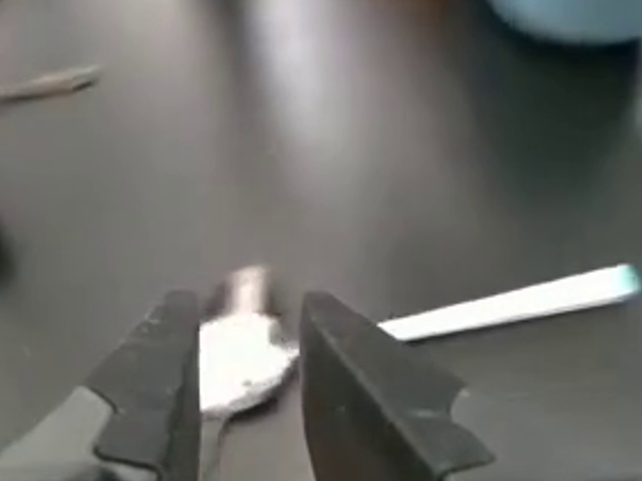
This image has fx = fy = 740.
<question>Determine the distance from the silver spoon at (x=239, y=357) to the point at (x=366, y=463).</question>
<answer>20.6 centimeters</answer>
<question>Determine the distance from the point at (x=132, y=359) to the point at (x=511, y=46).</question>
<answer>34.9 centimeters</answer>
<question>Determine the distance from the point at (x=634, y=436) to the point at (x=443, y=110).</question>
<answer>16.6 centimeters</answer>
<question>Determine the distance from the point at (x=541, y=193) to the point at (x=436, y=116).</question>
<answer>6.3 centimeters</answer>
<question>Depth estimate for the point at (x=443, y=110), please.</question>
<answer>36.7 centimeters</answer>
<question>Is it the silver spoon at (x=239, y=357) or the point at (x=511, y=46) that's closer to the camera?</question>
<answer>the silver spoon at (x=239, y=357)</answer>
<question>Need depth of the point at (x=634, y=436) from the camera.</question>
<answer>27.0 centimeters</answer>
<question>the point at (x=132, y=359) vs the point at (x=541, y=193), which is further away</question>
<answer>the point at (x=541, y=193)</answer>
